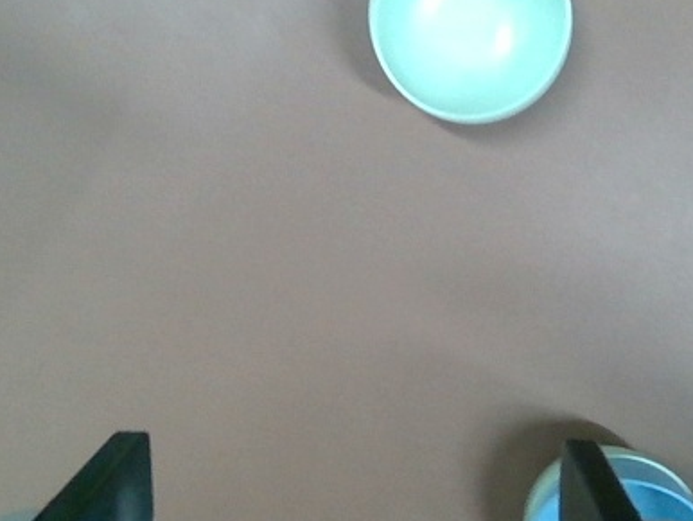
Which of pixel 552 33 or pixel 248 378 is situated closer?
pixel 552 33

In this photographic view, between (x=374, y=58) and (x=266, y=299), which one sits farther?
(x=266, y=299)

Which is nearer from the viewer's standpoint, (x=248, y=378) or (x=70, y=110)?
(x=70, y=110)

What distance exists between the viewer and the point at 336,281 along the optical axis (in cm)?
55.2

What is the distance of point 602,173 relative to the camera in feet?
1.71

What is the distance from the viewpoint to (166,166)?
1.770 ft

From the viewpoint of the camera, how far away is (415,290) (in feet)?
1.80

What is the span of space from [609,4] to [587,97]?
2.78 inches

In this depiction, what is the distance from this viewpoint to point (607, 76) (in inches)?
19.87

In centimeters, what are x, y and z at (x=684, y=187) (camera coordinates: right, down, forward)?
(26.4, -5.6, 52.0)

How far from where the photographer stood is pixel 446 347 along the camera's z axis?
55.9 cm

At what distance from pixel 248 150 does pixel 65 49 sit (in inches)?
6.08

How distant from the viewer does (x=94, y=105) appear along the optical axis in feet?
1.75

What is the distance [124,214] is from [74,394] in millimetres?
154

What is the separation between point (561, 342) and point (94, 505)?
0.47m

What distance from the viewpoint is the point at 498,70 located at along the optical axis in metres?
0.49

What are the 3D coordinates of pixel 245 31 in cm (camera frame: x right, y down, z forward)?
(-7.5, -17.1, 51.5)

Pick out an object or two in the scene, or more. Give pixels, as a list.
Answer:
- blue bowl (674, 516)
